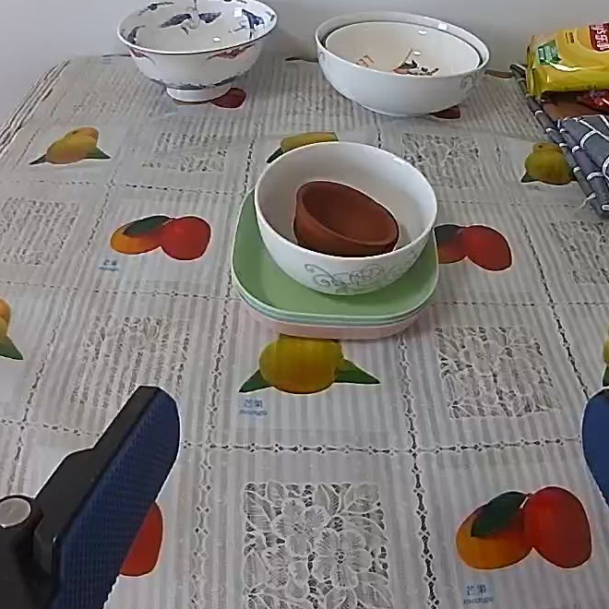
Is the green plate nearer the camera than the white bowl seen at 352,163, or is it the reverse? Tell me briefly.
I'd say the green plate.
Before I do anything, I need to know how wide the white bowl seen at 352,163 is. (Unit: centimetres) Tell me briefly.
About 12.0 centimetres.
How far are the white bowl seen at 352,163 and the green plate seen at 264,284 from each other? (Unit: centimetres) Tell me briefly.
About 12.0 centimetres, straight-line.
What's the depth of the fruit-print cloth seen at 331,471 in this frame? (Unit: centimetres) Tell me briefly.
Roughly 30.6 centimetres.
